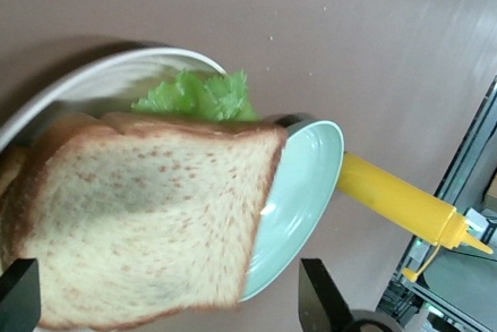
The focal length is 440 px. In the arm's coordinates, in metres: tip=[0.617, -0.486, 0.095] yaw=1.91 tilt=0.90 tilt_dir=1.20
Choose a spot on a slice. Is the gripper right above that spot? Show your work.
Slice: pixel (135, 209)
Going straight down, the gripper lands at: (90, 190)
Gap right in the image ≈ 0.018 m
Gap up in the image ≈ -0.022 m
Image right, in the arm's axes = (cos(yaw), sin(yaw)) = (cos(1.91), sin(1.91)) = (-0.333, 0.943)
Image up, in the arm's axes = (-sin(yaw), cos(yaw)) = (-0.943, -0.333)
Move = gap right * image right + gap up * image up = 0.018 * (-0.333, 0.943) + (-0.022) * (-0.943, -0.333) = (0.015, 0.024) m
Goal = tip + move = (0.617, -0.486) + (0.015, 0.024) = (0.632, -0.462) m
Distance to move = sqrt(0.015^2 + 0.024^2) = 0.028 m
Lined up (within 0.02 m)? 0.028 >= 0.02, so no
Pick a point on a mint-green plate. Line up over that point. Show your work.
Mint-green plate: pixel (309, 169)
Going straight down, the gripper lands at: (90, 190)
Gap right in the image ≈ 0.260 m
Gap up in the image ≈ -0.190 m (measured in the arm's xy plane; from this camera angle, the point appears above the landing spot)
Image right, in the arm's axes = (cos(yaw), sin(yaw)) = (cos(1.91), sin(1.91)) = (-0.333, 0.943)
Image up, in the arm's axes = (-sin(yaw), cos(yaw)) = (-0.943, -0.333)
Move = gap right * image right + gap up * image up = 0.260 * (-0.333, 0.943) + (-0.190) * (-0.943, -0.333) = (0.093, 0.308) m
Goal = tip + move = (0.617, -0.486) + (0.093, 0.308) = (0.710, -0.178) m
Distance to move = sqrt(0.093^2 + 0.308^2) = 0.322 m
Lined up before moving (within 0.02 m)? 0.322 >= 0.02, so no
